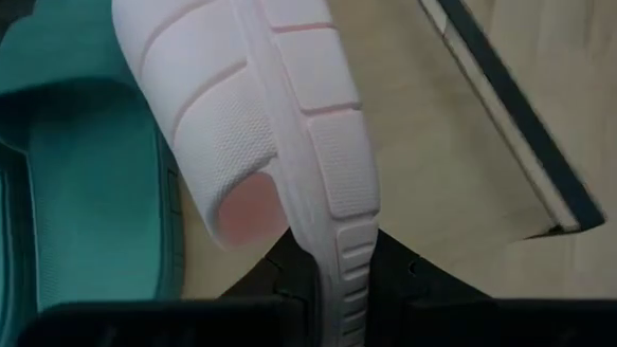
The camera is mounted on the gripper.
<question>Any idea how far the held pink slide at (275, 119) is from the surface at (168, 47) in m? Roughly is fine.</question>
<answer>0.03 meters</answer>
<question>What distance is the surface at (610, 260) from the camera at in m? Roughly is fine.</question>
<answer>0.30 meters</answer>
<question>Estimate how far the surface at (610, 260) lies from the surface at (489, 263) in the physical scene. In m, please. Roughly is fine.</question>
<answer>0.10 meters</answer>
